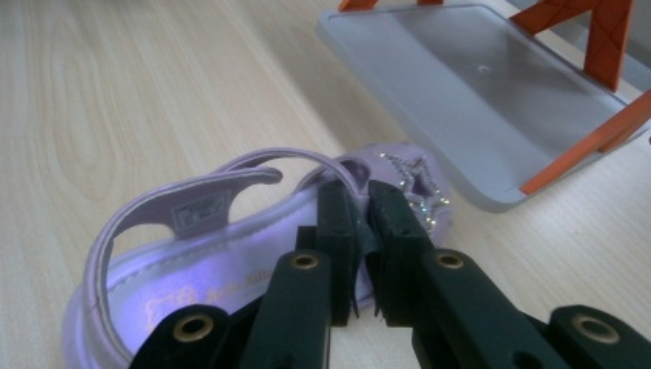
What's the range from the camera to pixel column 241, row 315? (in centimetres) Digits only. 6.4
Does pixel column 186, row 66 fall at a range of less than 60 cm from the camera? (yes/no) yes
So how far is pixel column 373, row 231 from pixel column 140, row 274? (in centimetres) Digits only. 10.0
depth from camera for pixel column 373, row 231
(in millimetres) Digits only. 93
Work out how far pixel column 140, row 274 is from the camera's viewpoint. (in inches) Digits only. 5.3
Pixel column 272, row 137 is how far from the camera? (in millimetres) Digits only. 215
